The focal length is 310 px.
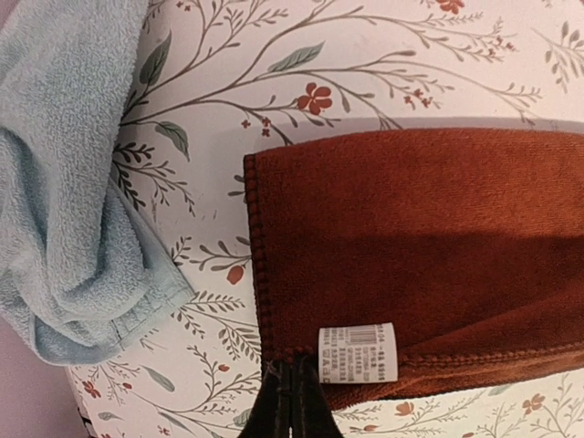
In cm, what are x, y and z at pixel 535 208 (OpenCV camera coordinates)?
(11.6, -0.3, 11.5)

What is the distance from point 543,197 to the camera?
11.4 centimetres

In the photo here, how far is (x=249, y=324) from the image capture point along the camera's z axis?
15.7cm

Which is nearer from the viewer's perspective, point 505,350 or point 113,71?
point 505,350

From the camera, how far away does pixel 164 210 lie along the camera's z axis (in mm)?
156

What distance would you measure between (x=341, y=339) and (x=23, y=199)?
17.6 centimetres

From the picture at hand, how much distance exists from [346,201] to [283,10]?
10.0 centimetres

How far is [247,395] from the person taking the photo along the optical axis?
0.538 feet

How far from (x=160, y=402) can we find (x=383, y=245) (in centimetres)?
18.2

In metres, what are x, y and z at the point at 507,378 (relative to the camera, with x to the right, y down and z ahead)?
(0.121, 0.091, 0.126)

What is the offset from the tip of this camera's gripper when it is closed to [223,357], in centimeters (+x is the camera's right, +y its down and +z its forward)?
(-3.8, 3.0, 6.9)

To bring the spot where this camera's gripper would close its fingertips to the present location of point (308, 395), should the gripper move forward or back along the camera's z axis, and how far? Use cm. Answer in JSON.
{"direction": "back", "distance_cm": 2.4}

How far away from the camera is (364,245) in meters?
0.129

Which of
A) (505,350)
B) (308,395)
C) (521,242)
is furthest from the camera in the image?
(521,242)

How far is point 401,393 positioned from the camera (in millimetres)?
140

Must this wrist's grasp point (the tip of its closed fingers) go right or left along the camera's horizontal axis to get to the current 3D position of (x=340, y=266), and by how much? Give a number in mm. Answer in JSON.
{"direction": "right", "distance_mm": 22}

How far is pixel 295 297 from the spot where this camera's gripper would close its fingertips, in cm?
4.0

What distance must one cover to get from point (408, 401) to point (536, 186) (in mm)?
135

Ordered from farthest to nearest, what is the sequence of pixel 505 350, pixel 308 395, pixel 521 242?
pixel 521 242
pixel 505 350
pixel 308 395

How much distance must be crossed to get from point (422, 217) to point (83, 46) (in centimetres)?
18.0

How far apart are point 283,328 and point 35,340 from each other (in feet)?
0.614

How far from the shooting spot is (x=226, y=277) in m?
0.155

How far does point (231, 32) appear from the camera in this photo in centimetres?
13.8

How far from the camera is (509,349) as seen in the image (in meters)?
0.098

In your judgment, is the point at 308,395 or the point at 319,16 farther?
the point at 319,16

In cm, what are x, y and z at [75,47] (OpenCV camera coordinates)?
(-10.6, -8.3, 11.4)
